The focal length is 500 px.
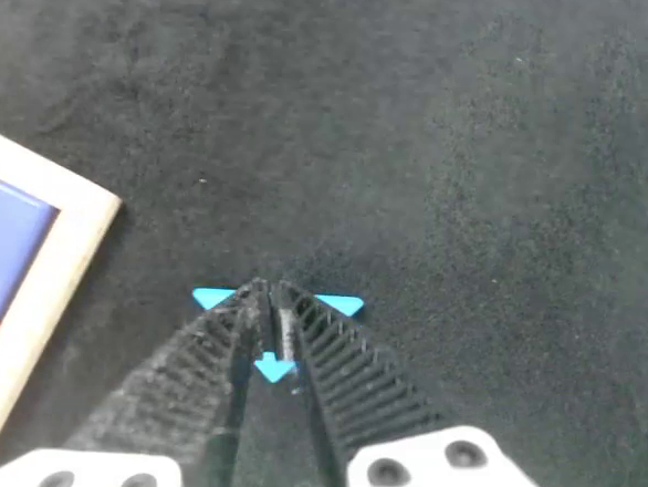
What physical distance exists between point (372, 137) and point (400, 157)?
0.42 inches

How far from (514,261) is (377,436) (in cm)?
9.3

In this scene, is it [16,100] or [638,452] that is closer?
[16,100]

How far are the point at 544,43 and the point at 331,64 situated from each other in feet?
0.218

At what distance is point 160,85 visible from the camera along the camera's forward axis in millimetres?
144

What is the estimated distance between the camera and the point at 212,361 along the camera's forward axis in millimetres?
99

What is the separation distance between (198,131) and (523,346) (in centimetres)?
11.9

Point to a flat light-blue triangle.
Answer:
(345, 304)

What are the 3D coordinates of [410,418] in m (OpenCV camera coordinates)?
(0.015, 0.030, 0.087)

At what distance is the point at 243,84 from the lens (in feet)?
0.481

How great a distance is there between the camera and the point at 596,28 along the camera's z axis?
6.17 inches

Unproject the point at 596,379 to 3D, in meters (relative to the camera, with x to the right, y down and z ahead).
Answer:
(0.085, 0.042, 0.162)

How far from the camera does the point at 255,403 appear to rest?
0.151m

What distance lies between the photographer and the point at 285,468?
0.500 ft

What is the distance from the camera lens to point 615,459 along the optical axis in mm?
164

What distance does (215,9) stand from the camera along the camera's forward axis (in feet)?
0.475

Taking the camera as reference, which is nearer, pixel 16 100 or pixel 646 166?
pixel 16 100
